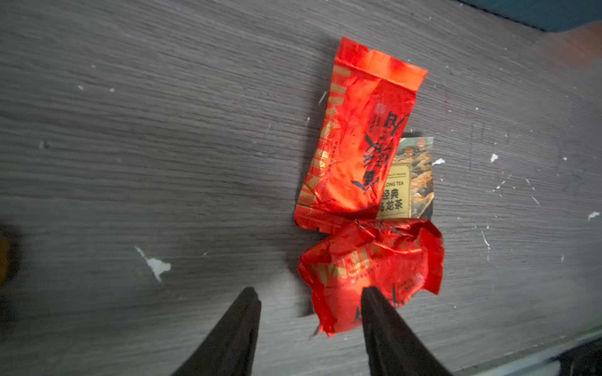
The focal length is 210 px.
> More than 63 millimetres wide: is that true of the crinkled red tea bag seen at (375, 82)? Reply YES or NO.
NO
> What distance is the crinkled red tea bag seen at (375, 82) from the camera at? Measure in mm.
120
